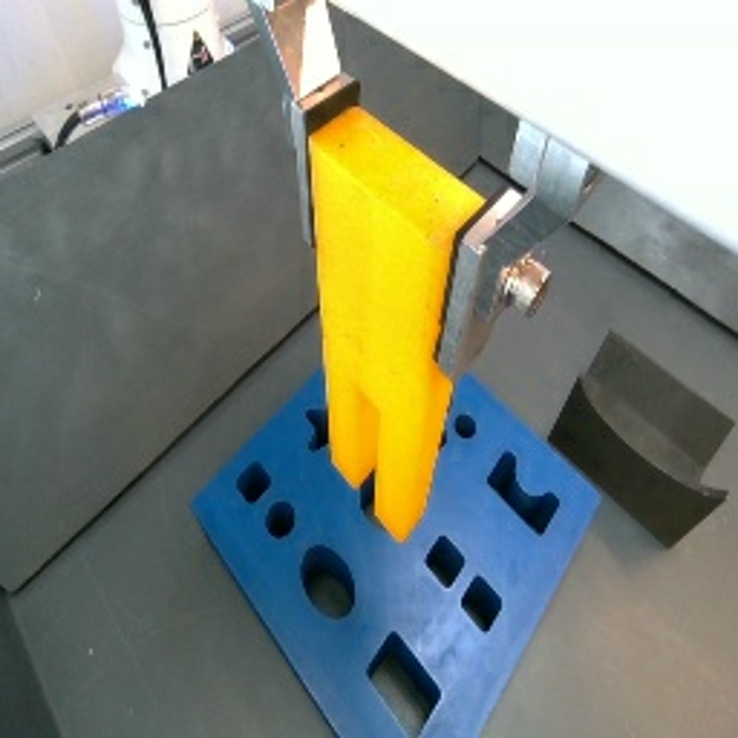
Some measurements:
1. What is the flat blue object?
A board with shaped holes
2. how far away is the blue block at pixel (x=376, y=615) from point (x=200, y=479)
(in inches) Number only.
8
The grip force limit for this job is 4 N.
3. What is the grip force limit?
4 N
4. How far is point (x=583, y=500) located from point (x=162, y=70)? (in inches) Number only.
22
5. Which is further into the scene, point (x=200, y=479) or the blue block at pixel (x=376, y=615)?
point (x=200, y=479)
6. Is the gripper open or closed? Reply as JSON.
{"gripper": "closed on an object"}
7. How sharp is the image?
Slightly soft and low resolution
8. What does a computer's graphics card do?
It processes and produces the images shown on the screen.
